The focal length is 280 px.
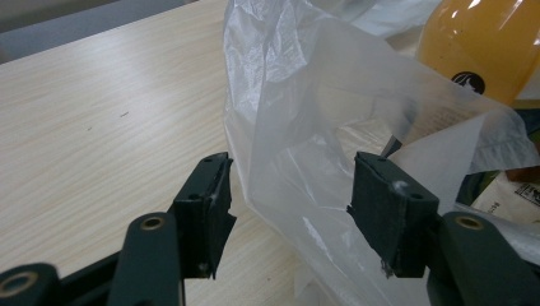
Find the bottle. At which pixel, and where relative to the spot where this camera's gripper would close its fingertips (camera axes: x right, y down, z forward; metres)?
(484, 43), offset (0.058, -0.042, -0.027)

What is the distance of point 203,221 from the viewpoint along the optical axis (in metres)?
0.072

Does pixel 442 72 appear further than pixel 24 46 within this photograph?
No

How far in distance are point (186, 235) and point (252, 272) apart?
0.106 m

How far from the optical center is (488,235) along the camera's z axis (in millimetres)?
61

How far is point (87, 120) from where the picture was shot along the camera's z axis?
266 mm

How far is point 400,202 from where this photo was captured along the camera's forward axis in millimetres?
72

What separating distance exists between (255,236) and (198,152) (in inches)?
3.57

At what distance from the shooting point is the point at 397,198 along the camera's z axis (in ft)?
0.241

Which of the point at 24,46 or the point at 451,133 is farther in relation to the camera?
the point at 24,46

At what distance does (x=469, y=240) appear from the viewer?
2.31 inches

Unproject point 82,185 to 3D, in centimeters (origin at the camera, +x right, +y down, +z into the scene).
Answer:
(-14.7, 2.5, 21.5)

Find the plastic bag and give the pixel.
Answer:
(306, 96)

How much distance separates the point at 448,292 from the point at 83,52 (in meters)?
0.437

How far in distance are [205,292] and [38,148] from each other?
207 millimetres

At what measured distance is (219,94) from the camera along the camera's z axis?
11.04 inches

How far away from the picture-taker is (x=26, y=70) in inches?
13.09

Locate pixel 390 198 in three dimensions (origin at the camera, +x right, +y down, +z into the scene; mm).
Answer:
(34, 13, 77)
